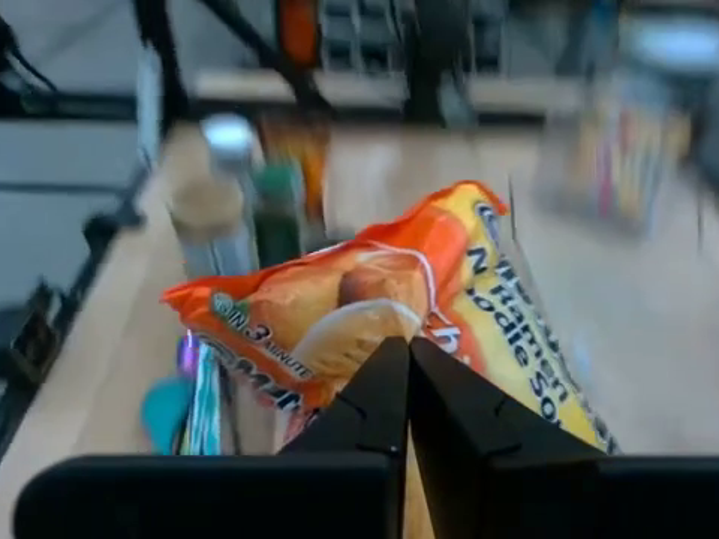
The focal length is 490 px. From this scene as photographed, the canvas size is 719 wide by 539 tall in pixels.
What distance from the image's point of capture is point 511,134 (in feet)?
2.460

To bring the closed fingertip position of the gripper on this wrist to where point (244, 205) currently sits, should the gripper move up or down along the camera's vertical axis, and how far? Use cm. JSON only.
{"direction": "up", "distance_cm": 7.0}

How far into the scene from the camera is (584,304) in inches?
18.98

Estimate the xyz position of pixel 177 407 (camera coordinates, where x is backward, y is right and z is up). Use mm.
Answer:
(-349, -132, -100)

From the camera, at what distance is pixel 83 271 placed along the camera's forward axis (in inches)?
18.48

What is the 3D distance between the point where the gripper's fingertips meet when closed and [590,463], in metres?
0.073

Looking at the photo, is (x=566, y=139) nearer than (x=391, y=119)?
Yes

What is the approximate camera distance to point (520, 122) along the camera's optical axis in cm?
75.0

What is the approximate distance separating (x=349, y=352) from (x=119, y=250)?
44.8 centimetres

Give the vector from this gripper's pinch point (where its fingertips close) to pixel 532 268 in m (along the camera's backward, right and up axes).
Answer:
(-0.410, 0.175, 0.020)

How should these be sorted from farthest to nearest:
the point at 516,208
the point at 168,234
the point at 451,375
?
the point at 516,208, the point at 168,234, the point at 451,375

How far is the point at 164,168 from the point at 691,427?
62.3 centimetres

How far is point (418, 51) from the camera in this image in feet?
2.152

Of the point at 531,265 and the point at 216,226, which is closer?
the point at 216,226

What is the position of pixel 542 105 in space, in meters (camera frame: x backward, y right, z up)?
(-0.799, 0.303, 0.271)

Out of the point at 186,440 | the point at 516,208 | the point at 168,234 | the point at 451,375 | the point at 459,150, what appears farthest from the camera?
the point at 459,150

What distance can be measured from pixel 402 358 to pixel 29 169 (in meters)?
2.462

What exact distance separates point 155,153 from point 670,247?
25.37 inches

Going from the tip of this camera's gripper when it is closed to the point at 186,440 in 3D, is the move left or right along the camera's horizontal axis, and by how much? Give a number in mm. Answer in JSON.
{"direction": "left", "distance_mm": 131}

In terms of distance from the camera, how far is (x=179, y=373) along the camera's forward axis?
1.263 ft

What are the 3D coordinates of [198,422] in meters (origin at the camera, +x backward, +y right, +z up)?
(-0.343, -0.115, -0.109)

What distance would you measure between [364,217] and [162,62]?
1.118ft

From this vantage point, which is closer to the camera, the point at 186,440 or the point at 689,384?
the point at 186,440

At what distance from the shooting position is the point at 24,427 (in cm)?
34.9

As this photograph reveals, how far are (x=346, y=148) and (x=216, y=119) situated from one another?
0.194 m

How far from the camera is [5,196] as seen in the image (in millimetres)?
1883

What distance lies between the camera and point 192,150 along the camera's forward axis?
66.0 cm
